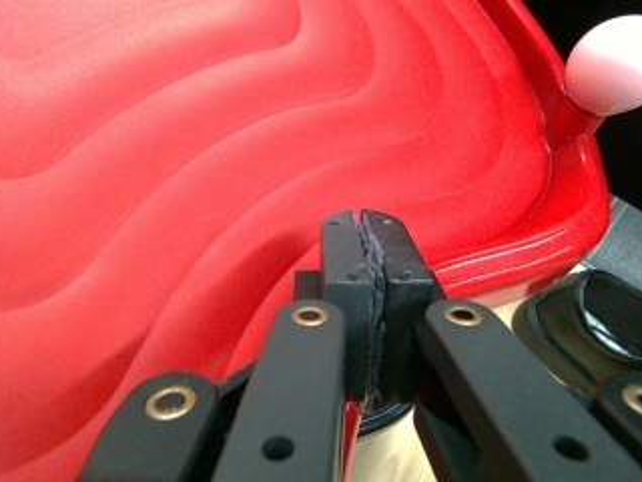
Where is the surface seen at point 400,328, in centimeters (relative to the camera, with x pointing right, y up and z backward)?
(1.5, -1.6, -8.1)

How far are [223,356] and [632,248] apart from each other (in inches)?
65.82

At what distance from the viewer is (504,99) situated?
0.17 m

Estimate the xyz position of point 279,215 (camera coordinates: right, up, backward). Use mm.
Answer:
(-11, 7, -119)

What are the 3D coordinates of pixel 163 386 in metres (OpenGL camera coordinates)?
(-0.022, -0.020, -0.060)

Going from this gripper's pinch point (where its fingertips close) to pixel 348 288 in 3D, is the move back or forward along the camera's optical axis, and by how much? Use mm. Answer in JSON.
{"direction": "back", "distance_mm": 34}

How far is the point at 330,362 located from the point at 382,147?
9.4 centimetres

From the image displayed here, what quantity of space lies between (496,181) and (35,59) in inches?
5.77

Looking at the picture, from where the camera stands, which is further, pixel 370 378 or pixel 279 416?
pixel 370 378

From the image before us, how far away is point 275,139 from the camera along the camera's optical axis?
12.3cm

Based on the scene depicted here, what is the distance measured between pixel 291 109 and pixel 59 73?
5.9 cm

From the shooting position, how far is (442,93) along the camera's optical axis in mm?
158

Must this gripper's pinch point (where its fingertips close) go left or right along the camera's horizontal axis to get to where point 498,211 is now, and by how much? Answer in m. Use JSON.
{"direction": "right", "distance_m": 0.056}

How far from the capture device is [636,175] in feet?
3.75

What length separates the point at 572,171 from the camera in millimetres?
166

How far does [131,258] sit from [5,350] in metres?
0.03

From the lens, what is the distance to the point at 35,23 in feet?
0.32

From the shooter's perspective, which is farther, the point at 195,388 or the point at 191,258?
the point at 191,258

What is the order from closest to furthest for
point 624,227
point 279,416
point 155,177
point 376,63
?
point 279,416 → point 155,177 → point 376,63 → point 624,227

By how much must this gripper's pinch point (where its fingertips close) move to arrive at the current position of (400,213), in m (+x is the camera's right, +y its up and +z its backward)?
(0.016, 0.015, -0.026)

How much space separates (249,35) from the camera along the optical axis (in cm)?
12.6

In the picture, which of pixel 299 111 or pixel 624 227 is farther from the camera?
pixel 624 227

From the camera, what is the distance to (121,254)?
9.7 centimetres

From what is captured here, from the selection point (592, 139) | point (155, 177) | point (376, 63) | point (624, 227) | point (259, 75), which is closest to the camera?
point (155, 177)

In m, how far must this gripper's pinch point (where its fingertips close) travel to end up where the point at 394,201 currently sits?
0.04

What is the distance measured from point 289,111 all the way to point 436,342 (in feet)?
0.27

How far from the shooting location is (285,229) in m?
0.12
